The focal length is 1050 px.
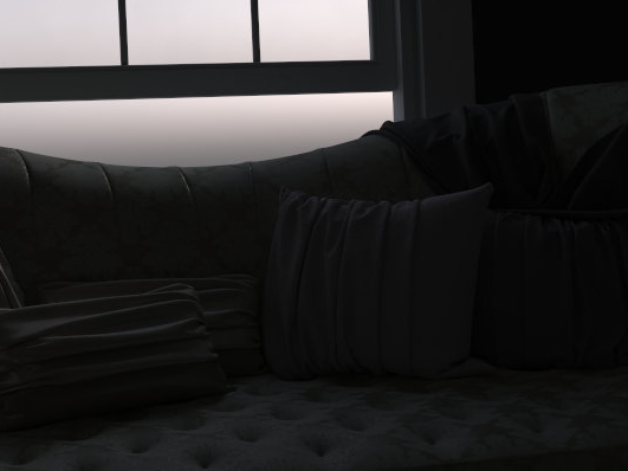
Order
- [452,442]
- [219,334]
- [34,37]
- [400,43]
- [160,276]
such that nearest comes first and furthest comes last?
[452,442] → [219,334] → [160,276] → [34,37] → [400,43]

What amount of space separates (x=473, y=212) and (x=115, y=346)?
35.8 inches

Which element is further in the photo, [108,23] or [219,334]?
[108,23]

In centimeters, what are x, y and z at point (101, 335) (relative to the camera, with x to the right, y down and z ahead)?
(-43, 20, 212)

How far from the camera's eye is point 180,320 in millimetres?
2294

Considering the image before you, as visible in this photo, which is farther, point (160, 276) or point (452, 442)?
point (160, 276)

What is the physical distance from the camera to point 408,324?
2375mm

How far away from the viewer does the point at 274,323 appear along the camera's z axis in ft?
8.40

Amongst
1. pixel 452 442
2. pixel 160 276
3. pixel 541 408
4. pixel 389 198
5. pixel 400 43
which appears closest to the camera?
pixel 452 442

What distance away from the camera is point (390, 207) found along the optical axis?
2553mm

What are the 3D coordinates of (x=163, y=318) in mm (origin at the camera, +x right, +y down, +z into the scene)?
(-327, 181, 2273)

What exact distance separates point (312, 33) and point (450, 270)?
1.26 metres

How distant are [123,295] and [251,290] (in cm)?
31

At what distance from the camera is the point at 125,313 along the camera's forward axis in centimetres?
221

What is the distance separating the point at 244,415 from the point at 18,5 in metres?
1.69

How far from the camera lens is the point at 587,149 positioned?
108 inches

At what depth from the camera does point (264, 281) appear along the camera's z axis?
8.81 feet

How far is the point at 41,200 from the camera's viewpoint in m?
2.57

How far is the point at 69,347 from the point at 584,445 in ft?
3.26

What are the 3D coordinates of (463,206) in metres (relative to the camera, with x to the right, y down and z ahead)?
(0.35, -0.07, 2.50)

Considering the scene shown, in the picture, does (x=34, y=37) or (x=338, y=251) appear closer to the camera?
(x=338, y=251)

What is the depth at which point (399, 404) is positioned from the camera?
7.24 ft

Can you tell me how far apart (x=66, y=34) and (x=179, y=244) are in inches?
37.2
